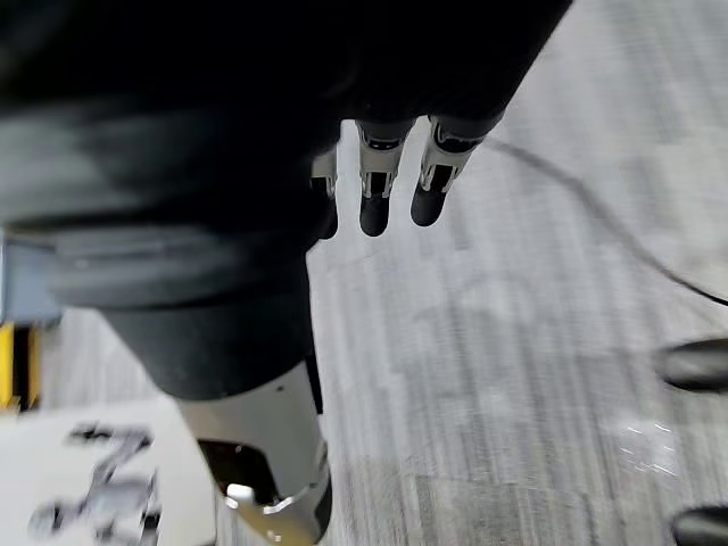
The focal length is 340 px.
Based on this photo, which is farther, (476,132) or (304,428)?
(476,132)

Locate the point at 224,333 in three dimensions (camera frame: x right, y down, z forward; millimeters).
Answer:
(-20, 7, 53)

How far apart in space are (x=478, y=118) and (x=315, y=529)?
10.0cm

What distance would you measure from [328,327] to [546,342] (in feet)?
1.478

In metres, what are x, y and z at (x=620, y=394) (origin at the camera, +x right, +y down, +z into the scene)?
(0.373, 0.149, 0.475)

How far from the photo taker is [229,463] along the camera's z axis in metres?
0.063

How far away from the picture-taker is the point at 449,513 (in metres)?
0.597

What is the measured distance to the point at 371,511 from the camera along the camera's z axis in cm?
70.0

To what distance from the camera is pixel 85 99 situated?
4.1 cm

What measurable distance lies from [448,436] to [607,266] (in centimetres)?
37.2

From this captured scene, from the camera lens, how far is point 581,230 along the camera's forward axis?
513 millimetres

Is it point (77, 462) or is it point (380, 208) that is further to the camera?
point (77, 462)

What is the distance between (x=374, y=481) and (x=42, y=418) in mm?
752

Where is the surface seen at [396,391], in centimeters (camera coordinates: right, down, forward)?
(8.5, 20.7, 67.5)

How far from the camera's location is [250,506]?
2.77 inches

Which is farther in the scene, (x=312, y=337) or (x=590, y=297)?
(x=590, y=297)

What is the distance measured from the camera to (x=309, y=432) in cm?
6.9

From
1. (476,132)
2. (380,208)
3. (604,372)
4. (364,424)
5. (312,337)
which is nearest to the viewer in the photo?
(312,337)

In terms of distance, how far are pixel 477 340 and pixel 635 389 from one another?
0.713 feet

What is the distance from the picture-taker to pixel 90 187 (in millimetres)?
46

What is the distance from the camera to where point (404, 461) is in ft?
2.157

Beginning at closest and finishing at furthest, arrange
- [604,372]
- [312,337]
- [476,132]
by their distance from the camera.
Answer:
[312,337]
[476,132]
[604,372]

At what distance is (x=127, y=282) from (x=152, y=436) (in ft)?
3.616
